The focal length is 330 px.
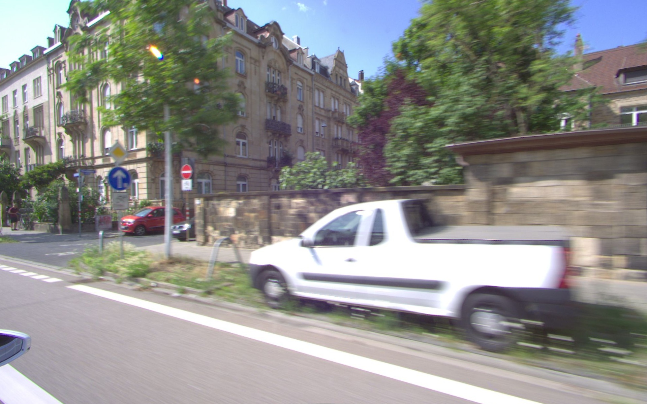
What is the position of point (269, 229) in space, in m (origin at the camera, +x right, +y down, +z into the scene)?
(-1.69, 0.63, 10.31)

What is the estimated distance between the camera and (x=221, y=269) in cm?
734

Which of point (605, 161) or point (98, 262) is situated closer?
point (605, 161)

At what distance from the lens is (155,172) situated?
24.4 metres

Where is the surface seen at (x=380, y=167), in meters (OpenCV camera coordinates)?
(2.28, -1.58, 13.30)

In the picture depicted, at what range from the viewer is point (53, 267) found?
8.72 meters

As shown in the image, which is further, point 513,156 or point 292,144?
point 292,144

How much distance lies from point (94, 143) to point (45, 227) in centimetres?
1129

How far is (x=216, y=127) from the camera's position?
7452 millimetres

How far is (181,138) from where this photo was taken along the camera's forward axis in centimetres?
749

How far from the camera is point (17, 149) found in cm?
3945

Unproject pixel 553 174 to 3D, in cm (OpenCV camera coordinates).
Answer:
(447, -64, 645)

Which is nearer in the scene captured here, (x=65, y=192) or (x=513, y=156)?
(x=513, y=156)

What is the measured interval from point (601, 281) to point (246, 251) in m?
8.57

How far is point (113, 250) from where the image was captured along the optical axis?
9.61 metres

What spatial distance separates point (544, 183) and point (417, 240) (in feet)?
14.3

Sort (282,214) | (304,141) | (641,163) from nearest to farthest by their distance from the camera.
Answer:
(641,163) → (282,214) → (304,141)

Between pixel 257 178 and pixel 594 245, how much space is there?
28.1 m

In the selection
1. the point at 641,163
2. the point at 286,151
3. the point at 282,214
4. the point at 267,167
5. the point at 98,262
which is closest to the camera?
the point at 641,163

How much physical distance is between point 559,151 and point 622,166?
98cm

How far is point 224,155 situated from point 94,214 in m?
16.3

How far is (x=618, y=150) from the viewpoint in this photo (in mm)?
5919

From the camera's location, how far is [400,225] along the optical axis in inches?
156
